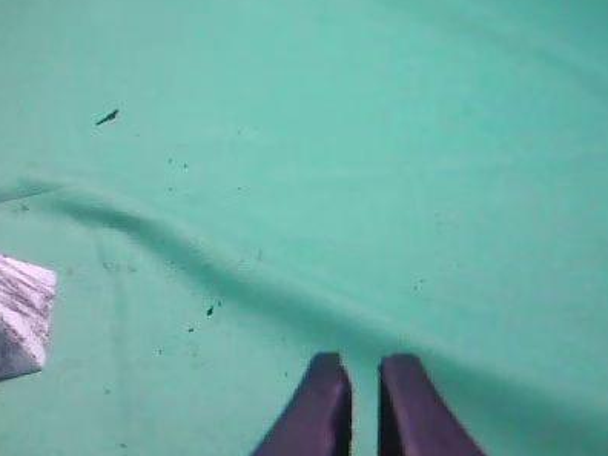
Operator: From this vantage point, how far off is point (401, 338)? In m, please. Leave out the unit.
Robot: 0.300
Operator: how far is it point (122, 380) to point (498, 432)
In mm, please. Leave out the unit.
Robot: 146
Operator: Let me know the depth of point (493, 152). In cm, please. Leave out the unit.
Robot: 37.7
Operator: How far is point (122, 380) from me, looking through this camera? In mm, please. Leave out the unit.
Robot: 307
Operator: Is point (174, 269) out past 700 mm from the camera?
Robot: no
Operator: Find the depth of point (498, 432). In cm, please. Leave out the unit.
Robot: 26.5
